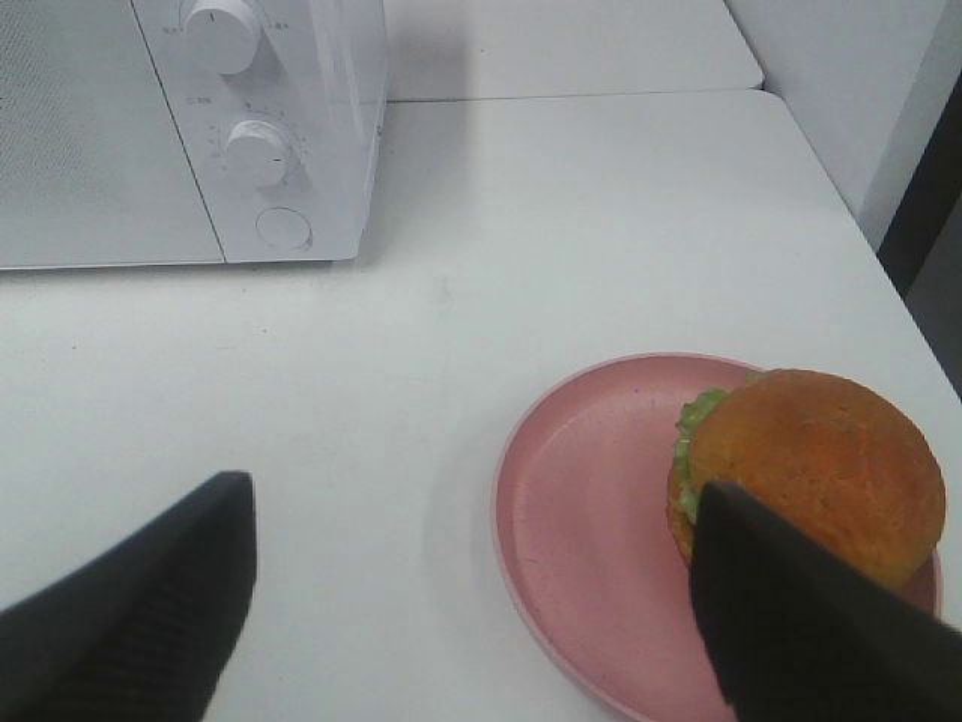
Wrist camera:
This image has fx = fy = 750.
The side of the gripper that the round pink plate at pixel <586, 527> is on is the right.
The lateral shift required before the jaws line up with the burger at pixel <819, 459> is 5 inches right.
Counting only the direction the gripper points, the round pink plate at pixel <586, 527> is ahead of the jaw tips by 9 inches.
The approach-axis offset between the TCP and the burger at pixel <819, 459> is 6 inches.
